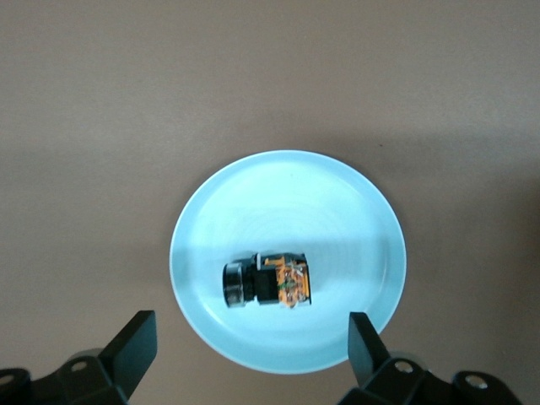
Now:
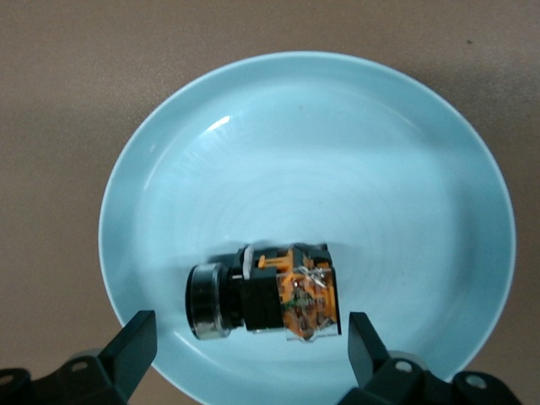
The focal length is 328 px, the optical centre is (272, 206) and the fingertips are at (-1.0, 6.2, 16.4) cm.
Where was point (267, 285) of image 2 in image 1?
[270, 274]
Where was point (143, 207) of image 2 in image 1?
[196, 228]
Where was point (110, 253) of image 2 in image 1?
[176, 257]
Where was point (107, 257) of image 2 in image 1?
[173, 259]
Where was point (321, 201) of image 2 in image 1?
[301, 227]
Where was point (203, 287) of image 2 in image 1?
[233, 275]
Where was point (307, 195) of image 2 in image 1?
[293, 224]
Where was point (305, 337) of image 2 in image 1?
[291, 306]
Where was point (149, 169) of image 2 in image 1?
[202, 206]
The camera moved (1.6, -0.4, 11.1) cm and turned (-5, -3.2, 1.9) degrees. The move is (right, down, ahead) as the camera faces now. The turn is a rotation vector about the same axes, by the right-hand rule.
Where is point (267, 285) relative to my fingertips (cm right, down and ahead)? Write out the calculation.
Match in image 1: (270, 274)
Lens distortion: small
With the camera's turn undone = (270, 274) rotated by (5, 3.2, -1.9) degrees = (290, 244)
Parallax in y = 244 - 285 = -41 px
Pixels from centre = 244 - 206 = 38 px
Depth = (focal length * move down - pixels from centre * move ahead) / parallax = (328 * (-0.4) - 38 * 11.1) / (-41) = (-131.2 - 421.8) / (-41) = -553 / (-41) = 13.5 cm
Right of the camera = (x - centre x) * depth / focal length = (267 - 272) * 13.5 / 328 = -0.2 cm
Down from the camera = (y - centre y) * depth / focal length = (285 - 206) * 13.5 / 328 = 3.3 cm
Offset = (right, down, depth) - fingertips = (-0.2, 3.3, 13.5) - (-1.0, 6.2, 16.4) = (0.8, -2.9, -2.9) cm
Would the fingertips close on that exact spot? no
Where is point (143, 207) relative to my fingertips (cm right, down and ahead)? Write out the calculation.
Match in image 1: (196, 228)
Lens distortion: small
With the camera's turn undone = (196, 228) rotated by (5, 3.2, -1.9) degrees = (216, 201)
Parallax in x = 216 - 143 = 73 px
Pixels from centre = 216 - 272 = -56 px
Depth = (focal length * move right - pixels from centre * move ahead) / parallax = (328 * 1.6 - (-56) * 11.1) / 73 = (524.8 - (-621.6)) / 73 = 1146.4 / 73 = 15.7 cm
Right of the camera = (x - centre x) * depth / focal length = (143 - 272) * 15.7 / 328 = -6.2 cm
Down from the camera = (y - centre y) * depth / focal length = (207 - 206) * 15.7 / 328 = 0.0 cm
Offset = (right, down, depth) - fingertips = (-6.2, 0.0, 15.7) - (-1.0, 6.2, 16.4) = (-5.2, -6.2, -0.7) cm
Would the fingertips close on that exact spot? no
